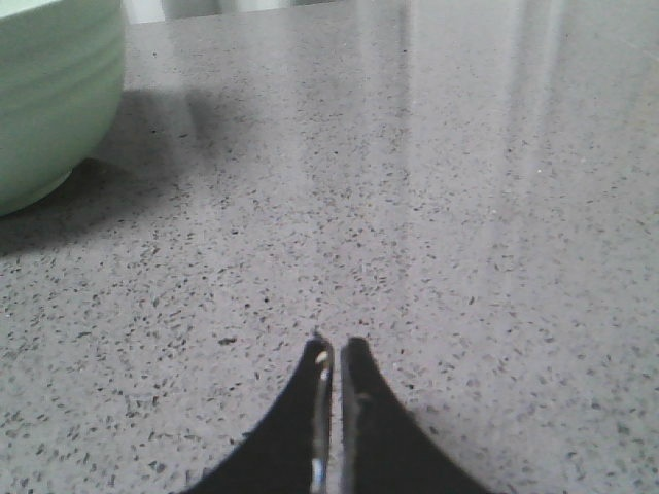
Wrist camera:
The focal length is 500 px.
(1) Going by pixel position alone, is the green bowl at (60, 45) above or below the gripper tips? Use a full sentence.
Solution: The green bowl at (60, 45) appears above the gripper tips in the 2D image.
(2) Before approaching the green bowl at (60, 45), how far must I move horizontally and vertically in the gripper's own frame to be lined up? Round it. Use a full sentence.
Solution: In the gripper's own frame, pointing the fingers straight at the green bowl at (60, 45) calls for a shift of 0.11 m left and 0.07 m up.
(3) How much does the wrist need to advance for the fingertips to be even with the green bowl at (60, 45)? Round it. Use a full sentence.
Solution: The approach-axis offset between the TCP and the green bowl at (60, 45) is 0.12 m.
